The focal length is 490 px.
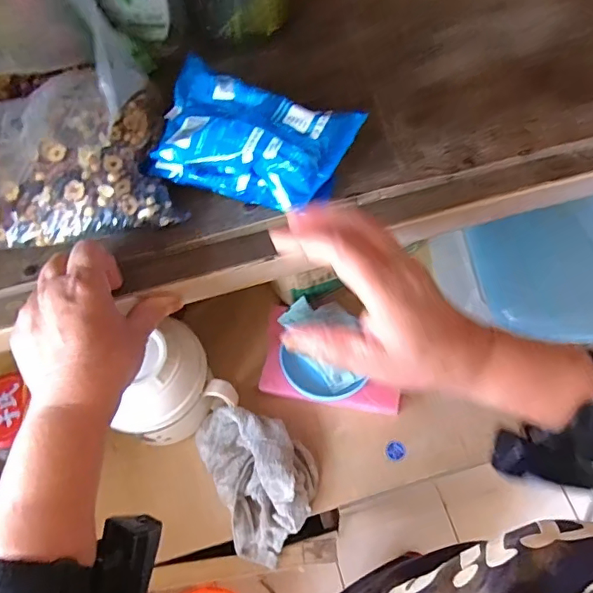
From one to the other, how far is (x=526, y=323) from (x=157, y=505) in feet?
1.659

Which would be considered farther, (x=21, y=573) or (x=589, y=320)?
(x=589, y=320)

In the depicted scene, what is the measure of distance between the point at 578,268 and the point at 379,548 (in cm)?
91.8

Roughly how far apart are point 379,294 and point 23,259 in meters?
0.300

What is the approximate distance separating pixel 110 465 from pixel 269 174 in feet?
1.465

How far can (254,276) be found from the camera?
396 millimetres

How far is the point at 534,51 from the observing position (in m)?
0.482

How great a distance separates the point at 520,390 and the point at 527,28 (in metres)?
0.390

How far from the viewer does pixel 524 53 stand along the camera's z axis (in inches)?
19.00

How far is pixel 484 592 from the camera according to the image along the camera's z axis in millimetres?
216

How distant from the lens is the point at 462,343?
302 mm

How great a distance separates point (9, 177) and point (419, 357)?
13.58 inches

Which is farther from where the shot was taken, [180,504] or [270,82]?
[180,504]

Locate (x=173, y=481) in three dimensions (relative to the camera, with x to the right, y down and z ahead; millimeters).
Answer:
(-161, 243, 647)

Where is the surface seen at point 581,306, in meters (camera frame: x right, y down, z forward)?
(0.300, 0.010, 0.518)

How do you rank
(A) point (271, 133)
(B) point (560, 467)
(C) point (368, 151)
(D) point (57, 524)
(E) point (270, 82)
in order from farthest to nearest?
1. (E) point (270, 82)
2. (C) point (368, 151)
3. (A) point (271, 133)
4. (B) point (560, 467)
5. (D) point (57, 524)

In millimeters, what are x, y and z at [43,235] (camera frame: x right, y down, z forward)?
(-203, -49, 396)

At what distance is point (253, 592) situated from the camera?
1119mm

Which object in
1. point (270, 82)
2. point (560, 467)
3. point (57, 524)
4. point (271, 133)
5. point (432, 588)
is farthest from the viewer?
point (270, 82)

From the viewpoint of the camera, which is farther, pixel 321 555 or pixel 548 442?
pixel 321 555

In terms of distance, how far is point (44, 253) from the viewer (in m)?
0.407

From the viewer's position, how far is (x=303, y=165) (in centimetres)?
38.2

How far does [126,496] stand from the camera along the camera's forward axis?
0.629 meters
